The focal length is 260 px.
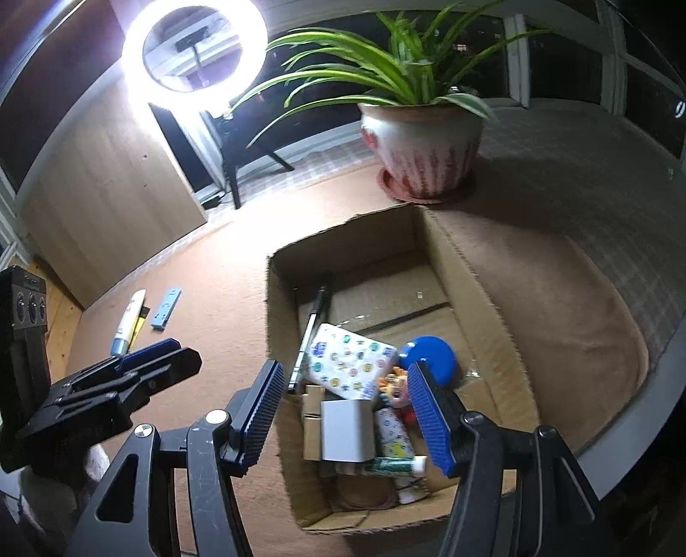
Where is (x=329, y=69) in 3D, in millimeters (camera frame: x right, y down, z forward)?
(-15, -251, 211)

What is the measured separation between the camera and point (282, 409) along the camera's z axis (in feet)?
0.594

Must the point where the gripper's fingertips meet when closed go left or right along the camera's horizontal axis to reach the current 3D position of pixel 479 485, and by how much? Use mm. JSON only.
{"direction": "right", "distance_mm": 32}

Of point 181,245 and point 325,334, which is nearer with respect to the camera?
point 325,334

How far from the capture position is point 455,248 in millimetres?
209

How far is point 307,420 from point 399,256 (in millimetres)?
200

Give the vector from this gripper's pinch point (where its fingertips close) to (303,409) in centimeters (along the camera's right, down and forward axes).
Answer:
(-3.5, 5.8, 7.8)

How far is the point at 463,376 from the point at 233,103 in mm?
558

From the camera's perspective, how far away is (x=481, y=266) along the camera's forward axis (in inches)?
10.42

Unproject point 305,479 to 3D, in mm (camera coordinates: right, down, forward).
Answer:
(-29, 136, 161)

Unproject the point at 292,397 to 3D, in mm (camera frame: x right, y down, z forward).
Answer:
(-42, 83, 203)

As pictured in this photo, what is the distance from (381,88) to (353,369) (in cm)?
29.5

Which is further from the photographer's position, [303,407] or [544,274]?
[544,274]

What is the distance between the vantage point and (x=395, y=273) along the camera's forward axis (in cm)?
28.2

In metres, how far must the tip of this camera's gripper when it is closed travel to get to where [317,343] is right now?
0.104

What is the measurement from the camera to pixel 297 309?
0.954 ft

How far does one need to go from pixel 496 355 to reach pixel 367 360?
10.3cm

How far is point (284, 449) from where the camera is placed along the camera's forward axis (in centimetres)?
15.8

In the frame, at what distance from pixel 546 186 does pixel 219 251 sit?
56.6cm

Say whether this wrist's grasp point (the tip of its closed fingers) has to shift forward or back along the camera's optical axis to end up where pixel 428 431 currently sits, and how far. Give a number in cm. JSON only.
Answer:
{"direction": "back", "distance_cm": 4.7}

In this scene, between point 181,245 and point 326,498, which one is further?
point 181,245

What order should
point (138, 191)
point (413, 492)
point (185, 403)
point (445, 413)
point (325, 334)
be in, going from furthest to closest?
1. point (138, 191)
2. point (185, 403)
3. point (325, 334)
4. point (413, 492)
5. point (445, 413)

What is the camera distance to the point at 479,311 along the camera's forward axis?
0.625 ft

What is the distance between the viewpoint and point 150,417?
0.876ft

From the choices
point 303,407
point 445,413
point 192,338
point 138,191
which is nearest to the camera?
point 445,413

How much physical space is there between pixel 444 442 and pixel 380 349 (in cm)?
14.5

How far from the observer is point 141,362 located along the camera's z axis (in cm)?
15.0
